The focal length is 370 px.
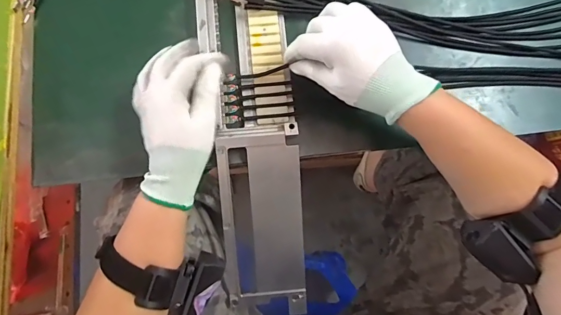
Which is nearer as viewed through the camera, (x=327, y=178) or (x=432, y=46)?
(x=432, y=46)

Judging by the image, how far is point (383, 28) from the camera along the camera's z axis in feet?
1.16

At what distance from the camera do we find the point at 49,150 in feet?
1.24

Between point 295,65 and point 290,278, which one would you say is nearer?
point 295,65

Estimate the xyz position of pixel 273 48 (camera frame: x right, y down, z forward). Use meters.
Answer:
(-0.009, -0.123, 0.403)

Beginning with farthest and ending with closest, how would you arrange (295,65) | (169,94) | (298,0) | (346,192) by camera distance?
(346,192) > (298,0) > (295,65) > (169,94)

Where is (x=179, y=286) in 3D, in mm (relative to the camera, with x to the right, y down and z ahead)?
(-96, 121, 350)

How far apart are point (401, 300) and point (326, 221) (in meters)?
0.73

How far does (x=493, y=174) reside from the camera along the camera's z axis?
34.2cm

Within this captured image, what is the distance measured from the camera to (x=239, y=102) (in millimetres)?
394

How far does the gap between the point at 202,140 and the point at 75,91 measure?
0.564 ft

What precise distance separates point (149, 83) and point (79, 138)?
0.11 metres

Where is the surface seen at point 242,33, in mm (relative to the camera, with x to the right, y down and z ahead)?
(-44, -142, 407)

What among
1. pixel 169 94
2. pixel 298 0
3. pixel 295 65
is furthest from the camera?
pixel 298 0

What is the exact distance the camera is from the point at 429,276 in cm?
44.2

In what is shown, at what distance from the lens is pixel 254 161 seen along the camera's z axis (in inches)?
15.27

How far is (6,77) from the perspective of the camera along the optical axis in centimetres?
37.2

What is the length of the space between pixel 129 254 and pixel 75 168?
127 millimetres

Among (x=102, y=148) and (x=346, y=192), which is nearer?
(x=102, y=148)

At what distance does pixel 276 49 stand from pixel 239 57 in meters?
0.04

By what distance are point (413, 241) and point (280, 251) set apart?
0.16 m

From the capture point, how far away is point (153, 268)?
12.75 inches

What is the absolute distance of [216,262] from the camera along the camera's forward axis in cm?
36.7
